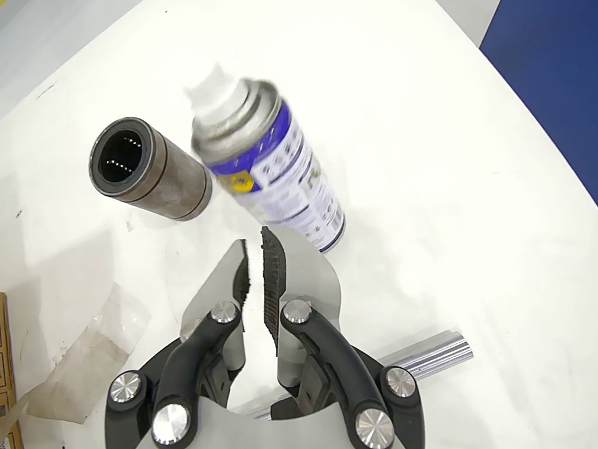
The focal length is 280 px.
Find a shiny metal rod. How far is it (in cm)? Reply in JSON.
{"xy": [426, 353], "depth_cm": 16.0}
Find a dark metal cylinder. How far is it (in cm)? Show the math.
Pixel: (150, 169)
Opposite edges: (138, 207), (164, 136)
Span in the image = √((164 - 138)² + (207 - 136)²) = 76 px
True span ≈ 4.8 cm
Distance from the camera = focal length · true span / span in the image = 280 · 4.8 / 76 = 17.7 cm
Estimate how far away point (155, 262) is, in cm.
23.1
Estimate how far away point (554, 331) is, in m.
0.15
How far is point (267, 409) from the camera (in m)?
0.18
